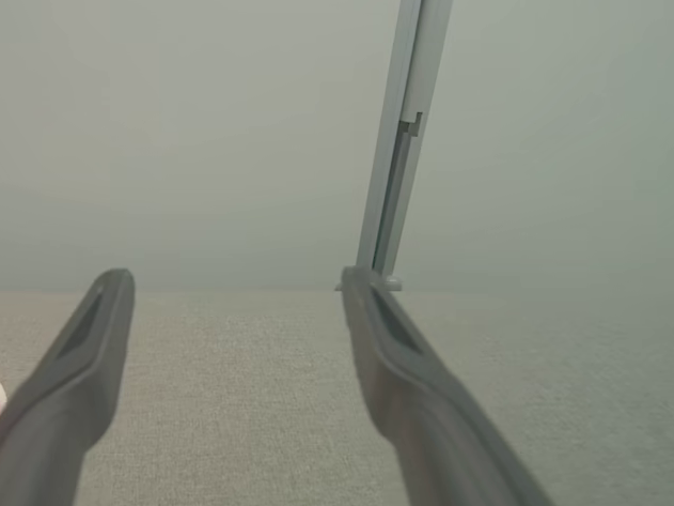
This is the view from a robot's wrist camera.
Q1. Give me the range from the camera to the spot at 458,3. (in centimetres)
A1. about 72.3 centimetres

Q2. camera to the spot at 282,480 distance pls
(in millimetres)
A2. about 270 millimetres

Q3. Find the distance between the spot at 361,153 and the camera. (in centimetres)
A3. about 75.8 centimetres

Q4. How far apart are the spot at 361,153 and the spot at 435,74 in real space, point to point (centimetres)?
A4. about 14.6 centimetres

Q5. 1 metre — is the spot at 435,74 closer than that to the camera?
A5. yes

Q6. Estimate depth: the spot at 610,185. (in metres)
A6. about 0.915 metres

